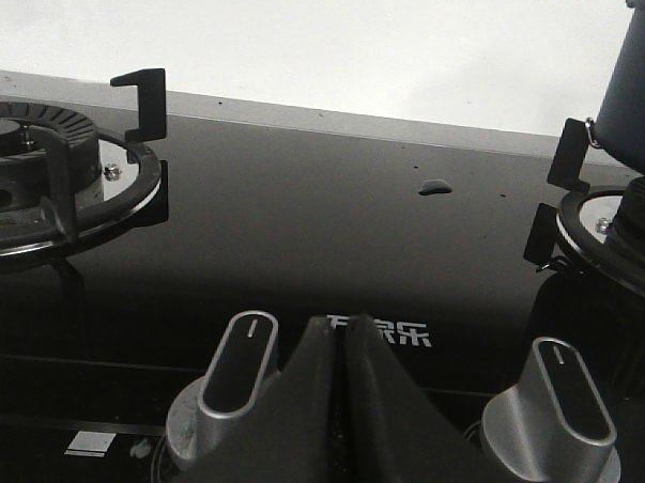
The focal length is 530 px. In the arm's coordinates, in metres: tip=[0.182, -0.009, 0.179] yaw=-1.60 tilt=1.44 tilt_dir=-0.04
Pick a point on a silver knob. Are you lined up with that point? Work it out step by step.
Silver knob: at (237, 371)
Where the gripper would land, going straight down: below the image
Gap right in the image ≈ -0.025 m
Gap up in the image ≈ 0.023 m
Image right, in the arm's axes = (cos(yaw), sin(yaw)) = (cos(-1.60), sin(-1.60)) = (-0.029, -1.000)
Image up, in the arm's axes = (-sin(yaw), cos(yaw)) = (1.000, -0.029)
Move = gap right × image right + gap up × image up = -0.025 × (-0.029, -1.000) + 0.023 × (1.000, -0.029) = (0.024, 0.024) m
Goal = tip + move = (0.182, -0.009) + (0.024, 0.024) = (0.206, 0.015) m
Distance to move = √(0.024² + 0.024²) = 0.034 m
Lined up (within 0.02 m)? 0.034 ≥ 0.02, so no
